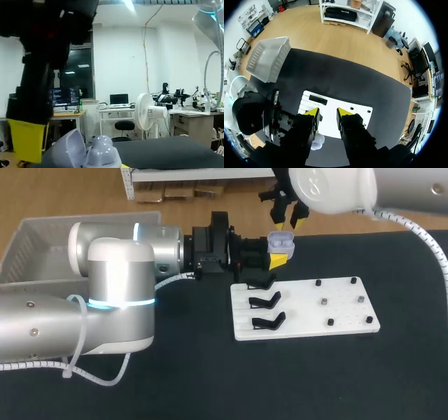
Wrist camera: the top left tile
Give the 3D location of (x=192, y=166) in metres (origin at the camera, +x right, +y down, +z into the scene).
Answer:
(0.254, 0.235, 0.339)

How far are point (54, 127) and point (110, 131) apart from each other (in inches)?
36.87

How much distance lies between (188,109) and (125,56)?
1665 mm

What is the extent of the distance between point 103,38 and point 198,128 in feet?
8.009

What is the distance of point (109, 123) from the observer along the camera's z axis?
7.755 ft

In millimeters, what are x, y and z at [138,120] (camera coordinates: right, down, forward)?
(229, 305, 1180)

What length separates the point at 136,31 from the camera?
2994mm

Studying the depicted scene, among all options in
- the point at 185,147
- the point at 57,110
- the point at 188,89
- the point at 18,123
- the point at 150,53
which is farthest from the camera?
the point at 150,53

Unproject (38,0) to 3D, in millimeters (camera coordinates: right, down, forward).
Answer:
(-53, -66, 87)

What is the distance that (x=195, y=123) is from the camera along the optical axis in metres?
1.306

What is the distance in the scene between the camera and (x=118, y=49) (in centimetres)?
294.2

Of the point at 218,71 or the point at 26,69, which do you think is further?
the point at 218,71

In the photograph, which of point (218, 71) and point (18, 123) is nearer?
point (18, 123)

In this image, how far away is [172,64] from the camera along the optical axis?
2.675 meters

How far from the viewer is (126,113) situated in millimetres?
2354

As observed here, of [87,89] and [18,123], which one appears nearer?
[18,123]

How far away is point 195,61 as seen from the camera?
2679 millimetres

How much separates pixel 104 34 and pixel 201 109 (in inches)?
91.41

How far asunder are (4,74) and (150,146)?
2999mm

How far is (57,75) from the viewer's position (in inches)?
117.89

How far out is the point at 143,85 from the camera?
112.52 inches

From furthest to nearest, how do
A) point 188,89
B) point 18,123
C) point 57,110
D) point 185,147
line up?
point 188,89 → point 57,110 → point 185,147 → point 18,123

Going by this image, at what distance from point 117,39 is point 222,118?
7.871 ft
